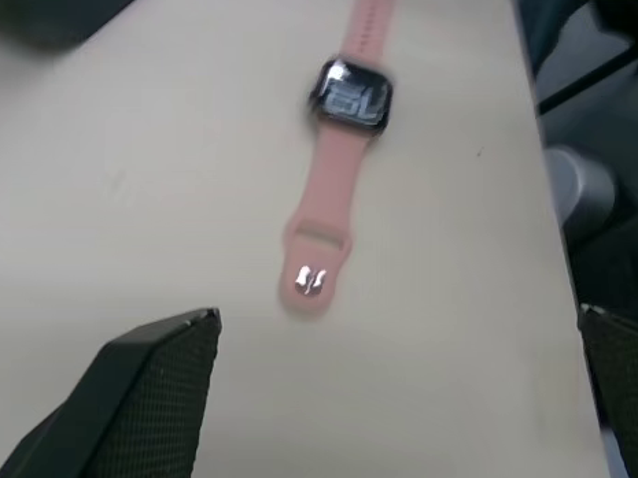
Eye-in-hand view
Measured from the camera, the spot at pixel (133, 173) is 22.0 cm away.
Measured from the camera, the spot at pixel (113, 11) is 26.1 cm away.
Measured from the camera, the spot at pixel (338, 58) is 26.6 cm away.
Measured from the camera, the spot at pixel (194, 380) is 8.9 cm away.
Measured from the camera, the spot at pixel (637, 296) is 32.8 cm away.
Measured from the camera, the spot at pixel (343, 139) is 24.9 cm away.
